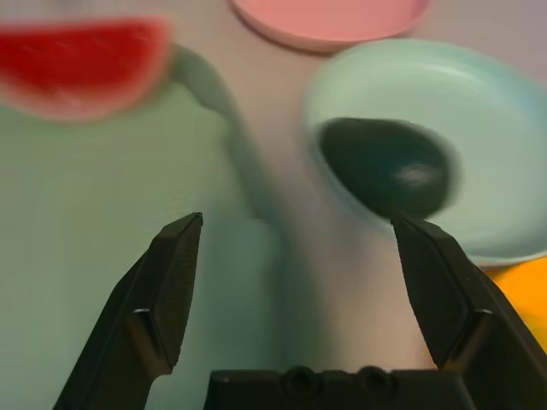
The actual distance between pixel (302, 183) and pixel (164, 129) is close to 11 centimeters.
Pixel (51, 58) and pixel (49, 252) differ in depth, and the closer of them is pixel (49, 252).
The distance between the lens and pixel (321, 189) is 22 centimeters.
